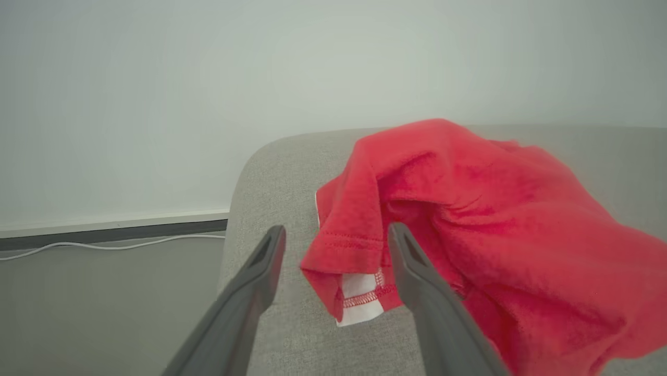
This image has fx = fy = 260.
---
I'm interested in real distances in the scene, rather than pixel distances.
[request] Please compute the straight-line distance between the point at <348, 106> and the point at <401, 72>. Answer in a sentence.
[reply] That's roughly 121 mm.
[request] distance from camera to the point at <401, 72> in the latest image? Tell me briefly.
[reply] Roughly 502 mm from the viewpoint.
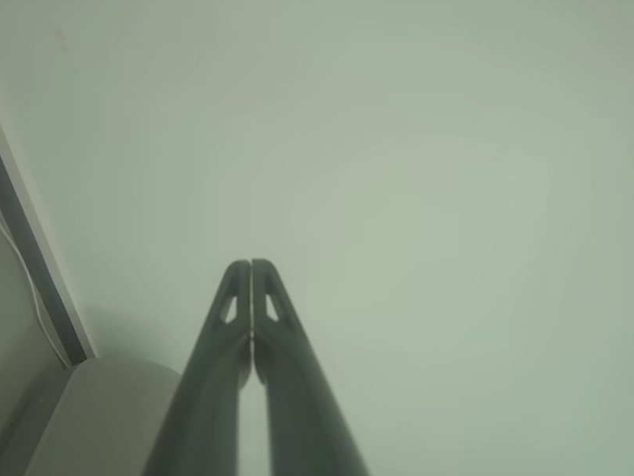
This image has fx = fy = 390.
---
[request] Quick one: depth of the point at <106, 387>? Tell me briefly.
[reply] Close to 665 mm.
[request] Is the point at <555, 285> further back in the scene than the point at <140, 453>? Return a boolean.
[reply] True
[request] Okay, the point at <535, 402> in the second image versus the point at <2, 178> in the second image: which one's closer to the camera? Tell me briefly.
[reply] The point at <2, 178> in the second image, it seems.
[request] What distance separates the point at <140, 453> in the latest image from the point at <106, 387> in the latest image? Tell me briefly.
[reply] About 165 mm apart.
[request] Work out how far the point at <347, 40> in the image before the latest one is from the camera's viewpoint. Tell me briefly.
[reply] 448 mm.
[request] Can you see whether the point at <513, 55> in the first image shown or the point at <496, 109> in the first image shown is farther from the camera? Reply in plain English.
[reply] The point at <496, 109> in the first image shown, by depth.
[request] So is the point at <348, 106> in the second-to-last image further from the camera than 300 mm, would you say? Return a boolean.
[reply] True
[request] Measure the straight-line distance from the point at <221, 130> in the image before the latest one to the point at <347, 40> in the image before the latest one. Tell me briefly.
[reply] Close to 300 mm.
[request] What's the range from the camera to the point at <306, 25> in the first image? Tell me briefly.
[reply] Approximately 422 mm.
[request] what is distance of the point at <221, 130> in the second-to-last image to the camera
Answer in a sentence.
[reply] I'd estimate 529 mm.
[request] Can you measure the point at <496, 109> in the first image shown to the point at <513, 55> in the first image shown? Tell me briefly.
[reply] Around 116 mm, point to point.
